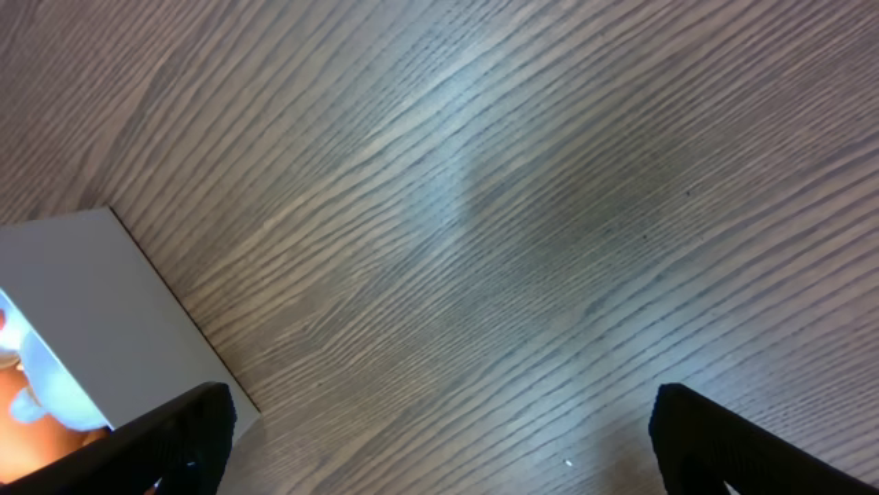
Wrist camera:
Question: Is the white soft toy to your left, gripper-wise? Answer in JSON.
Answer: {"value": true}

Question: Along the line the hand is pointing, how far ahead of the fingertips does the white soft toy lie, in cm? Answer in JSON.
Answer: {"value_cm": 14.7}

